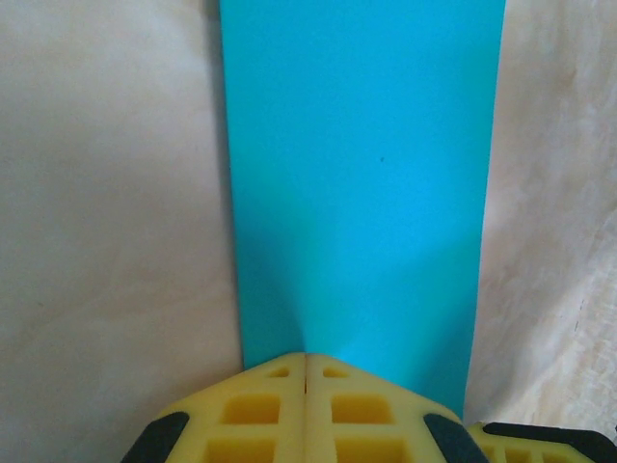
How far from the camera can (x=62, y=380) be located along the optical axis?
6.3 cm

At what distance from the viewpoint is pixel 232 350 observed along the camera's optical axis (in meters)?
0.082

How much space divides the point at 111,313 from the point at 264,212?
3.4 centimetres

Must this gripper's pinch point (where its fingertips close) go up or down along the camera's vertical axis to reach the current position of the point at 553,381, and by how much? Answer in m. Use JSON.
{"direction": "down", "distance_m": 0.055}

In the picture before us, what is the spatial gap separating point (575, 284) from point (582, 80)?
0.112 metres

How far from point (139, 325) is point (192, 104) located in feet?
0.133

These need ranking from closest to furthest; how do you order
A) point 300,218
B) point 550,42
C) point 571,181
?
point 300,218 → point 550,42 → point 571,181

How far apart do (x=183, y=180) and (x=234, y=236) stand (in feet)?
0.050

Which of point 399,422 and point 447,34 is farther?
point 447,34

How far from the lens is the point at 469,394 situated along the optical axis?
159mm

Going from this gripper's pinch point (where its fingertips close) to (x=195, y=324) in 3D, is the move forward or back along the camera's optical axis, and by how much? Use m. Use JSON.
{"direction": "back", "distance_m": 0.018}

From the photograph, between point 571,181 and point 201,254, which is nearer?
point 201,254

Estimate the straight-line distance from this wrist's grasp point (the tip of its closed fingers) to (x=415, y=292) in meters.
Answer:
0.045

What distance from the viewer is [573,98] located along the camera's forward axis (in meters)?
0.161

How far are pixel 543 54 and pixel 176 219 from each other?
14.5cm

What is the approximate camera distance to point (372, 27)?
85 mm

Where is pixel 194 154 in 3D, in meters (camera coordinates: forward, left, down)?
(0.068, 0.019, -0.014)

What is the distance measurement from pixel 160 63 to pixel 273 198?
3.2 cm

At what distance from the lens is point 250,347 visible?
83 millimetres

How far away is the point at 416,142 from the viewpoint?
0.102 metres

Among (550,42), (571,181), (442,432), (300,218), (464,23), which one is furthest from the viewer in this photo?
(571,181)

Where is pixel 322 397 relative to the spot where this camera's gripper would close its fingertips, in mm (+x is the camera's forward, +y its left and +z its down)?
(-24, -3, -4)

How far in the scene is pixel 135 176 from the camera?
0.063 meters

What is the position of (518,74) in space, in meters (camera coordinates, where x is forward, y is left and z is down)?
(0.130, -0.075, -0.055)

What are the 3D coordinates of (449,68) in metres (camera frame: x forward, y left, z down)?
(0.105, -0.041, -0.046)

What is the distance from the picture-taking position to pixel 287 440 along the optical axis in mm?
58

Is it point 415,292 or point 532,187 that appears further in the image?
point 532,187
